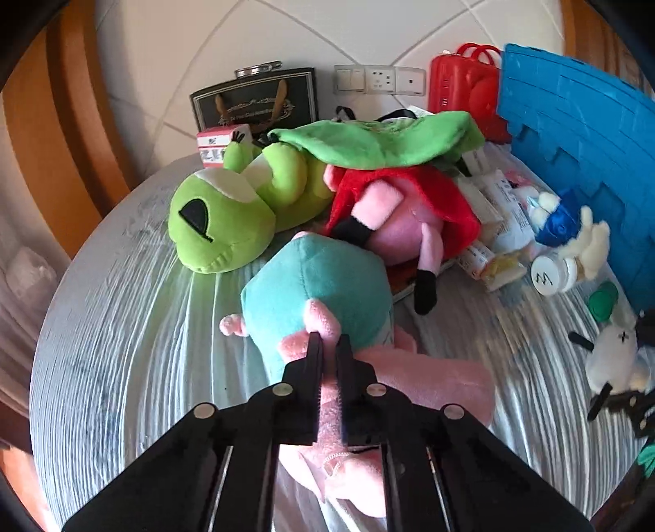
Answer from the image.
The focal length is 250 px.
Could you estimate how far the spot at pixel (x=481, y=243) is from the camera (centimetres)? Leave out the unit. Answer: 20.2
the depth at the spot at pixel (x=331, y=99) (centimetres)? Leave out the unit. Answer: 53.3
the spot at pixel (x=450, y=186) or the spot at pixel (x=287, y=100) nearer to camera Answer: spot at pixel (x=450, y=186)
Could you check if the spot at pixel (x=385, y=208) is closer to the camera than 8.6 centimeters? Answer: no
